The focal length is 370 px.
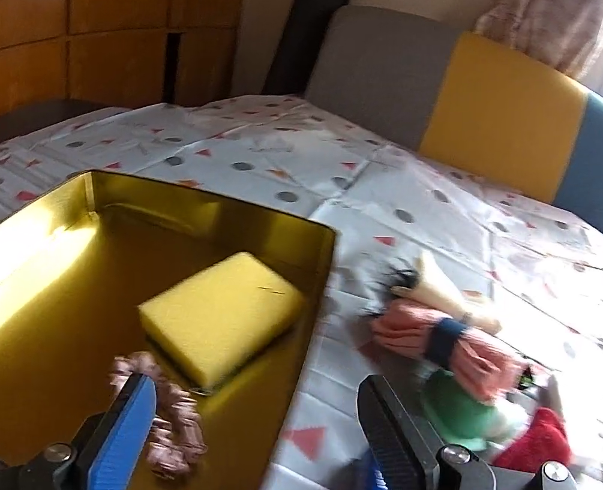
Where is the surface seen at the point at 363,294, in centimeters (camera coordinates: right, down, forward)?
(5.9, 4.5, 34.1)

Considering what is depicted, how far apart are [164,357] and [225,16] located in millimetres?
1427

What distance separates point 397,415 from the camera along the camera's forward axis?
3.44 inches

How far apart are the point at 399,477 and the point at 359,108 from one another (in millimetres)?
1012

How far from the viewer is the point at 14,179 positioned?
39.4 centimetres

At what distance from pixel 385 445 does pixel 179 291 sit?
0.635 ft

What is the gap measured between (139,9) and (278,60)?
0.487 m

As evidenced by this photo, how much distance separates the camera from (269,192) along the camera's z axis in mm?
470

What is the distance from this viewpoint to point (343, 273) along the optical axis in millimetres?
362

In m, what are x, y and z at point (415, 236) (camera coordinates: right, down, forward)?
(0.152, -0.014, 0.476)

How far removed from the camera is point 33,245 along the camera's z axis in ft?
0.934

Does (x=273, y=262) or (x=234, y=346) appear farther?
(x=273, y=262)

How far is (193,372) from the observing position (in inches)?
8.28

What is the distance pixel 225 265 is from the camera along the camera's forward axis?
0.277m

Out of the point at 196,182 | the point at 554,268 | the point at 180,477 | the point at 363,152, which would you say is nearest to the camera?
the point at 180,477

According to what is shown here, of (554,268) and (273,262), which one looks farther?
(554,268)

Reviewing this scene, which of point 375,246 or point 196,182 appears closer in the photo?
point 375,246

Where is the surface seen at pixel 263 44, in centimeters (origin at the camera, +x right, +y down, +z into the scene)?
(-13.2, -82.7, 134.6)

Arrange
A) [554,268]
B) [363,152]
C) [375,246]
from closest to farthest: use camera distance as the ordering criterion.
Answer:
[375,246] < [554,268] < [363,152]

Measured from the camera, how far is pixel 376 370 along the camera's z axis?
0.270 m

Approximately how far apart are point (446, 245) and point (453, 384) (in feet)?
0.946

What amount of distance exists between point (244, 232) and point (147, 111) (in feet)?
1.692

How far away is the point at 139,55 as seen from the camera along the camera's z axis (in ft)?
3.289
